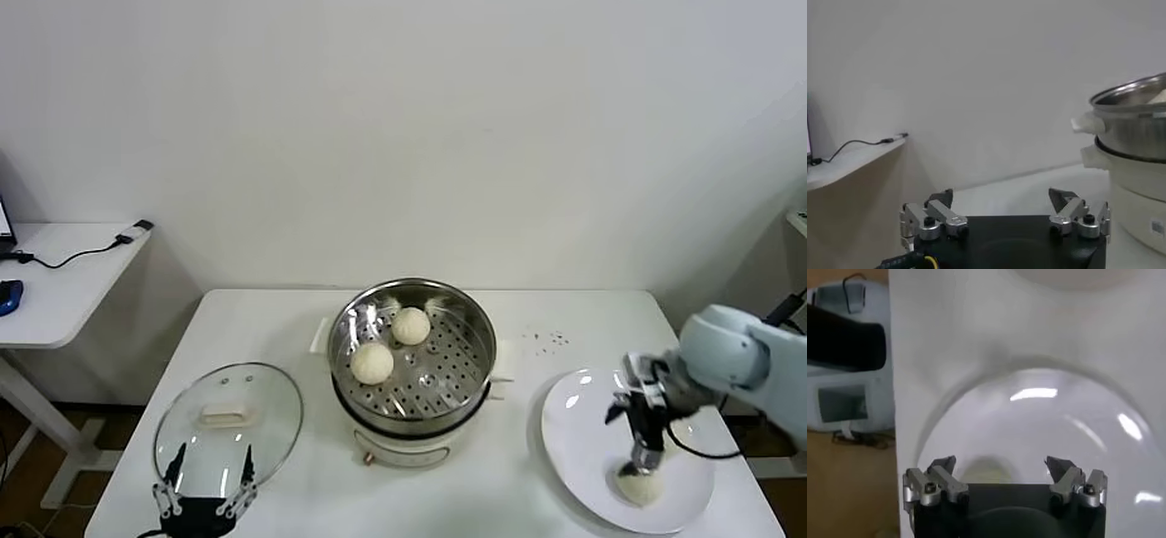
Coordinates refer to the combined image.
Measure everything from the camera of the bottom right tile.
Q: how far away is the spot at pixel [963, 293] from the camera in this shot
A: 34.1 centimeters
Q: What's the camera depth reading for the baozi at pixel [987, 470]?
A: 31.7 centimeters
Q: How far back from the spot at pixel [927, 371] is the spot at pixel [843, 414] along the optical axis?
A: 53.0 centimeters
Q: How far is the spot at pixel [1109, 431] from where the picture was taken?
A: 31.4 centimeters
Q: depth from camera for the spot at pixel [995, 393]
A: 31.2 centimeters
Q: How far off is the spot at pixel [843, 321] from the baozi at pixel [987, 470]?
A: 72.4 centimeters
